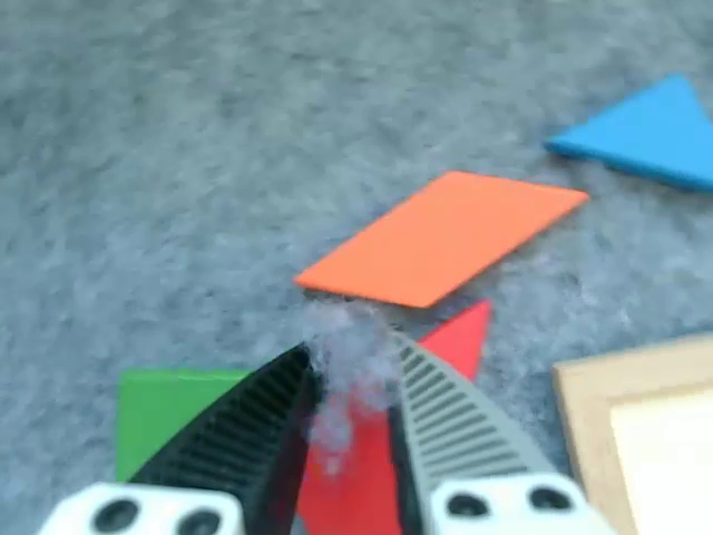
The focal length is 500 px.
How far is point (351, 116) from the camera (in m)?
0.136
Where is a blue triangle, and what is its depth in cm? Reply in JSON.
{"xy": [652, 134], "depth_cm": 11.9}
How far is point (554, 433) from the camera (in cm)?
12.7
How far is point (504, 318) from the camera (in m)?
0.129
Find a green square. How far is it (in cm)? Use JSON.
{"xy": [168, 418], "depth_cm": 12.8}
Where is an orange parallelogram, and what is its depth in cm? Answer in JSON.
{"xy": [446, 236], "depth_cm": 12.2}
